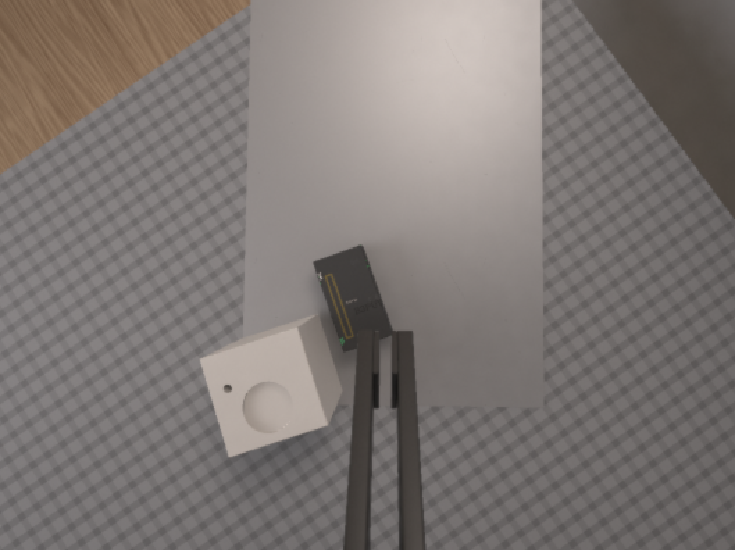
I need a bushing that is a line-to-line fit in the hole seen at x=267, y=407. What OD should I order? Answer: 0.035 metres
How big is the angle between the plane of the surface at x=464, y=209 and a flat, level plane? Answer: 0 degrees
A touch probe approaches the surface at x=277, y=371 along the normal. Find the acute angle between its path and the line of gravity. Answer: 0 degrees
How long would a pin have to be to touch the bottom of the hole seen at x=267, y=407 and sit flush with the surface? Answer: 0.003 metres
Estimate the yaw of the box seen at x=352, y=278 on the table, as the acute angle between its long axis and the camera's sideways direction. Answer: 71 degrees
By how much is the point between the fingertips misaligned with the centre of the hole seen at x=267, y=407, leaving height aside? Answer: 0.108 metres
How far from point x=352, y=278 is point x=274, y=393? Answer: 0.104 metres
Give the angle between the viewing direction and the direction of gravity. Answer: 4 degrees
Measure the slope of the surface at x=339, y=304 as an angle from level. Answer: 0 degrees
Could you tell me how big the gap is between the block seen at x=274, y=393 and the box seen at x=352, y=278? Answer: 0.015 metres
